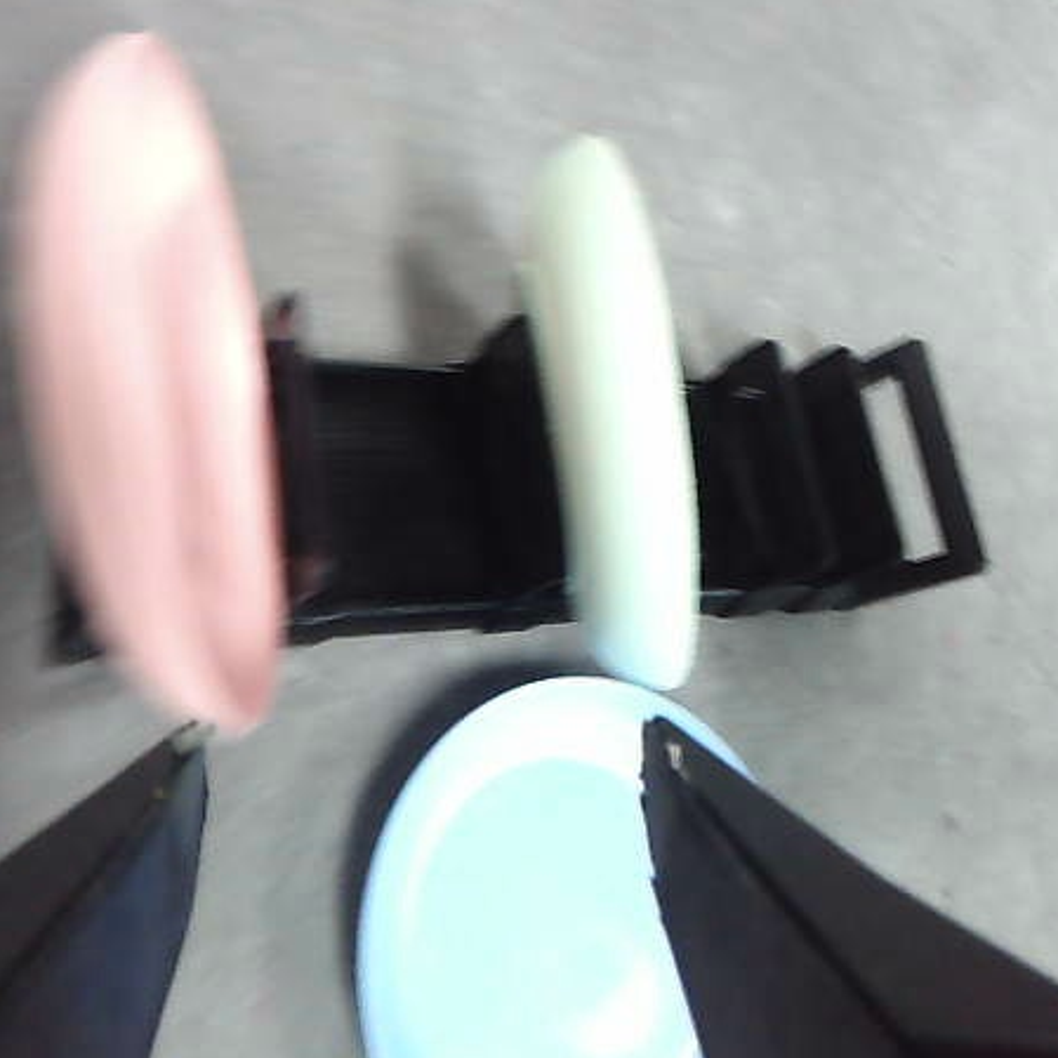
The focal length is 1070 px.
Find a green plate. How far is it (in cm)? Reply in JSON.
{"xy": [618, 392], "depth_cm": 31.0}
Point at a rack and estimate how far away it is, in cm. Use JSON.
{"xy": [387, 486], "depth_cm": 44.4}
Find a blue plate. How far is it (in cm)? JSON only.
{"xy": [526, 877], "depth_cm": 41.8}
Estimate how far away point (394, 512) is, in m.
0.441
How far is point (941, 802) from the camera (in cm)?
53.4
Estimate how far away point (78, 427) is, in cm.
23.6
